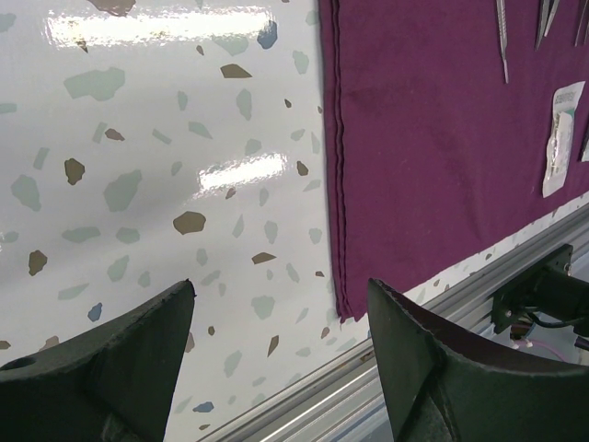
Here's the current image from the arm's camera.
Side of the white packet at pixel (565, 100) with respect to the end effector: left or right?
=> right
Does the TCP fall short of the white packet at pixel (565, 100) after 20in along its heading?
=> no
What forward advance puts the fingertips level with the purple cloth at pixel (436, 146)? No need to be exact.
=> 17cm
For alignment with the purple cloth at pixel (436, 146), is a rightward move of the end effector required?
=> yes
